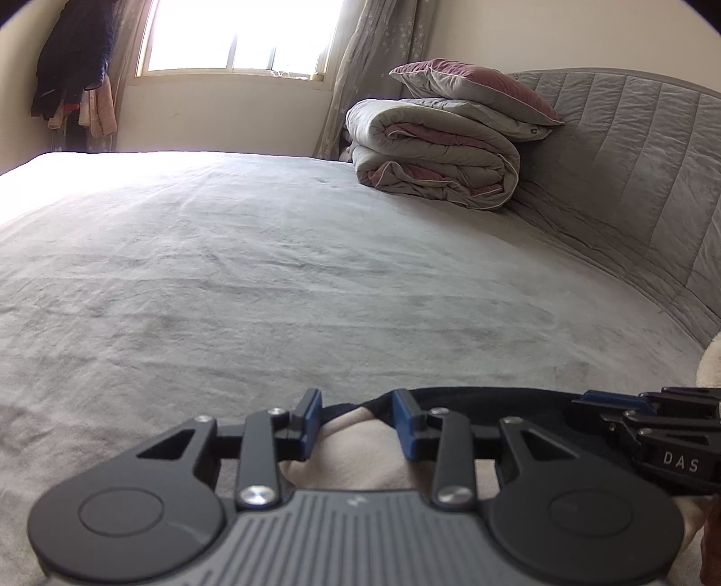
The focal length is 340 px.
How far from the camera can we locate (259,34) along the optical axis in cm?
174.6

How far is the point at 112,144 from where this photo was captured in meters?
1.72

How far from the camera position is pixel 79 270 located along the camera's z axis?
0.848 ft

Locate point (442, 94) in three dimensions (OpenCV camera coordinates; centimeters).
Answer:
(29.0, -73.8, 93.0)

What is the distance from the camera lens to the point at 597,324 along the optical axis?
1.273 ft

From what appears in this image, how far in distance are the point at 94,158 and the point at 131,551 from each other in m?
1.43

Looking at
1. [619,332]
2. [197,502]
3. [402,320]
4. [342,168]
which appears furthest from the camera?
[342,168]

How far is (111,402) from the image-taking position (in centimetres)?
15.4

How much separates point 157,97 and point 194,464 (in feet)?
8.78

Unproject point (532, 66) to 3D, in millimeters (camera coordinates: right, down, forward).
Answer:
(744, -1047, 985)

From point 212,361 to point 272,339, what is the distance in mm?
50

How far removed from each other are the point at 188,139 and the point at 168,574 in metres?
2.58

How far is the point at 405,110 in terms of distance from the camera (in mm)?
774

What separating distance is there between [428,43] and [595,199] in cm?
201.5

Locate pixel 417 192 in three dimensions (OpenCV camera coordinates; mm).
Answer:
(170, -337, 883)

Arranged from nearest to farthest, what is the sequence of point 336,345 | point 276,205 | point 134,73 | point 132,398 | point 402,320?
1. point 132,398
2. point 336,345
3. point 402,320
4. point 276,205
5. point 134,73

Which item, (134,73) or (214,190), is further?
(134,73)

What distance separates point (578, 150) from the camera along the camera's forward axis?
2.505 feet

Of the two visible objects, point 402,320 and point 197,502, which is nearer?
point 197,502

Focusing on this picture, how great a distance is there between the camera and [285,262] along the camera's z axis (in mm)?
358

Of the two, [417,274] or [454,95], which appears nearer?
[417,274]

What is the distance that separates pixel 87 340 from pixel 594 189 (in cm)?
106.8

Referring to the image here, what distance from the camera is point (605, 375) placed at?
28.3 cm
